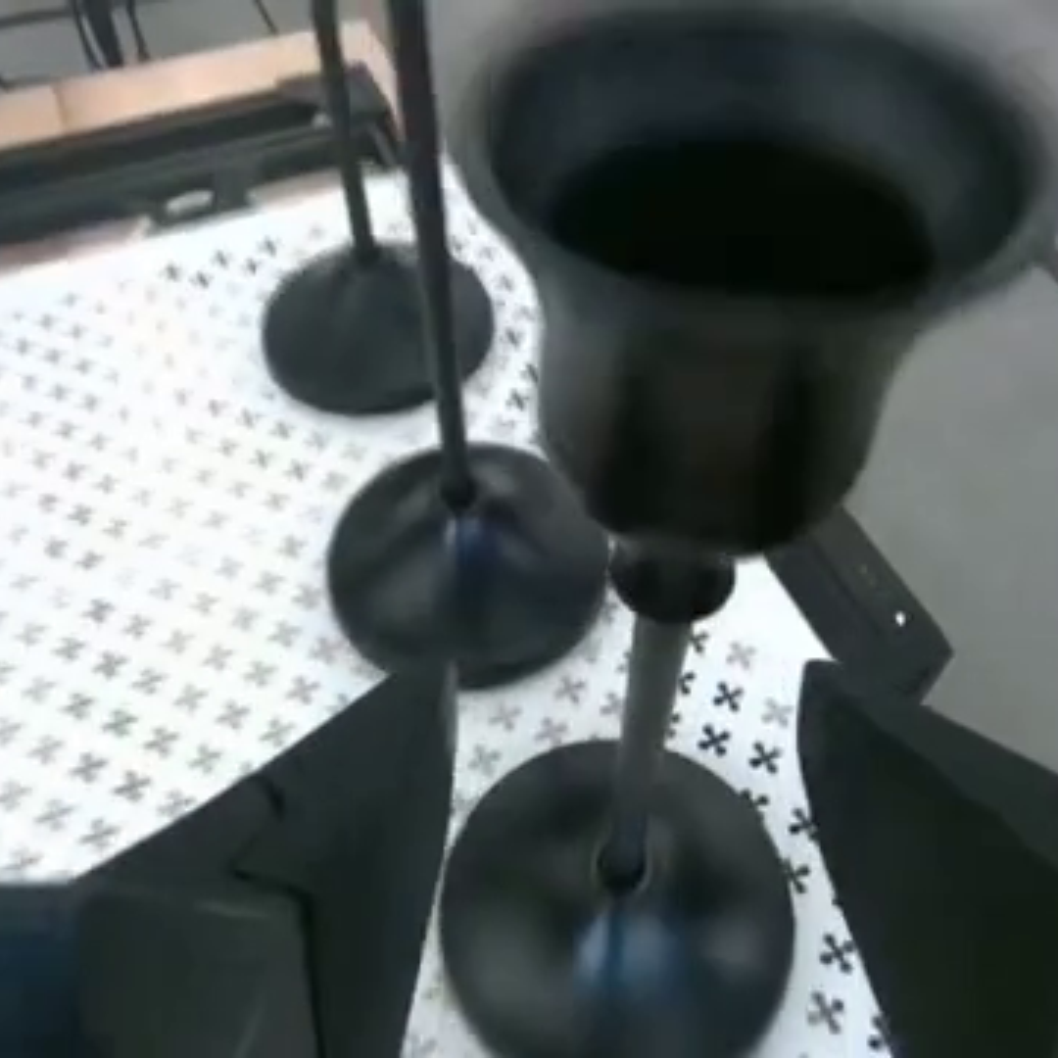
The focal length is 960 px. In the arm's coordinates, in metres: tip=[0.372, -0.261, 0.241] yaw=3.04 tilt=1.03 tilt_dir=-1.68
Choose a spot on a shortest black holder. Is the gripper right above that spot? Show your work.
Shortest black holder: pixel (592, 971)
Where the gripper would land: (634, 700)
Gap right in the image ≈ -0.002 m
Gap up in the image ≈ -0.010 m
Image right, in the arm's axes = (cos(yaw), sin(yaw)) = (cos(3.04), sin(3.04)) = (-0.995, 0.101)
Image up, in the arm's axes = (-sin(yaw), cos(yaw)) = (-0.101, -0.995)
Move = gap right × image right + gap up × image up = -0.002 × (-0.995, 0.101) + (-0.010) × (-0.101, -0.995) = (0.003, 0.010) m
Goal = tip + move = (0.372, -0.261) + (0.003, 0.010) = (0.375, -0.251) m
Distance to move = √(0.003² + 0.010²) = 0.010 m
Lined up (within 0.02 m)? 0.010 < 0.02, so yes
